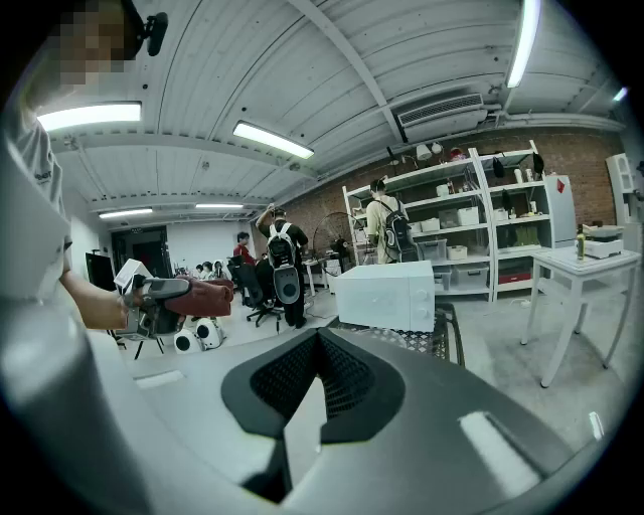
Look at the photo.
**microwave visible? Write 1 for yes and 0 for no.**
1

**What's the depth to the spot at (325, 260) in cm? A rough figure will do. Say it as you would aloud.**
three hundred thirty centimetres

